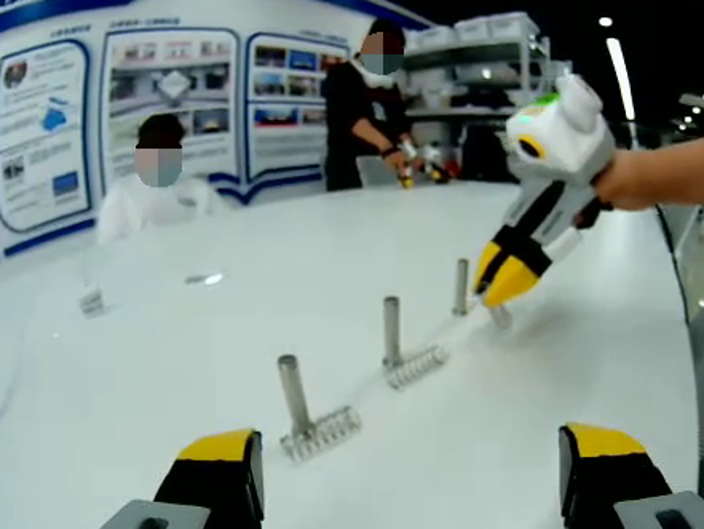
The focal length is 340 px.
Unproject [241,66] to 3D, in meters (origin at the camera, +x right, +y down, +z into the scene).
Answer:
(-0.819, -1.367, 1.994)

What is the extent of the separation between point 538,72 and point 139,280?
9.825 ft

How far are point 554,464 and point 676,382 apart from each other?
6.11 inches

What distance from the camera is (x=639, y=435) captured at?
0.467 ft

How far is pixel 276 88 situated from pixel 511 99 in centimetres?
169.0

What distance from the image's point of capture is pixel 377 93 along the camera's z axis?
4.944 ft

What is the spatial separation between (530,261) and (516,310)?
109 mm

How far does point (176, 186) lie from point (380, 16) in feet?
8.548

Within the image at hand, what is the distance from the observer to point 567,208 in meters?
0.227

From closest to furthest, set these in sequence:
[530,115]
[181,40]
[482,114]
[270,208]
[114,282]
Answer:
[530,115] < [114,282] < [270,208] < [181,40] < [482,114]

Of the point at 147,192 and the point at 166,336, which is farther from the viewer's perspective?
the point at 147,192

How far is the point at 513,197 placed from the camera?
1.150 metres

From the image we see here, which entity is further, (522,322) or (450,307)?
(450,307)

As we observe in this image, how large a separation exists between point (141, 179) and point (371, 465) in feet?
4.597

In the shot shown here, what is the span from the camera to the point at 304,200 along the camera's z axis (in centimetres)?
117.3

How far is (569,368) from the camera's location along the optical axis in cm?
22.8

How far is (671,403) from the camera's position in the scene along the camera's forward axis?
0.155 metres

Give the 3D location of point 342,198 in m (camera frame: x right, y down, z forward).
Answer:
(-0.037, -0.231, 1.186)

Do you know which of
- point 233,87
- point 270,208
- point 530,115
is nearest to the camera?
point 530,115

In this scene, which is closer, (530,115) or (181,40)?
(530,115)

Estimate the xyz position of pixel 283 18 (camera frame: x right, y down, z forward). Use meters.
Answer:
(-0.599, -1.847, 2.042)

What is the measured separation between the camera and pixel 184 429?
201 millimetres

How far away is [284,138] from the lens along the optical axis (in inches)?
94.74
